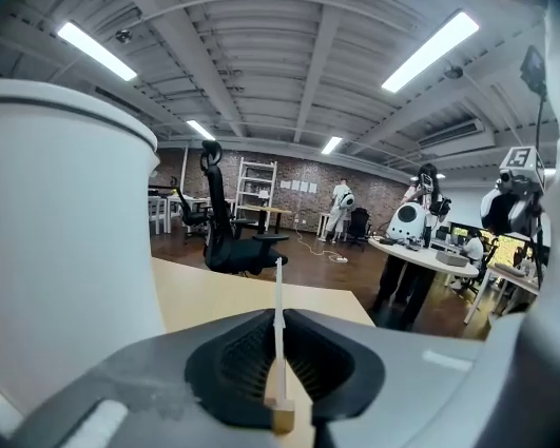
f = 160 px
How far is the point at column 267, row 251 from the point at column 254, row 149? Answer in m. Use a full sentence. Answer: The straight-line distance between the point at column 267, row 251 and the point at column 254, row 149 is 3.95 m.
the depth at the point at column 267, row 251? Answer in m. Use a full sentence. Answer: The point at column 267, row 251 has a depth from the camera of 1.00 m.
Check which of the point at column 204, row 270 and the point at column 163, row 179 is farther from the camera. Use a full sentence. Answer: Between the point at column 204, row 270 and the point at column 163, row 179, the more distant from the lens is the point at column 163, row 179.
I want to know how far the point at column 177, row 91 is from the camera. Answer in m. Use a full sentence. Answer: Seen from the camera, the point at column 177, row 91 lies at a depth of 2.16 m.
The point at column 238, row 168 closer than the point at column 171, row 198? Answer: No
Where along the depth axis is the point at column 254, row 149, counting from the camera? Answer in m. Use a full sentence. Answer: The point at column 254, row 149 lies at roughly 4.17 m from the camera.
how far is the point at column 171, row 198 from the point at column 163, row 179 in real life
Answer in m. Use a full sentence. Answer: Taking depth into account, the point at column 163, row 179 and the point at column 171, row 198 are 2.13 m apart.
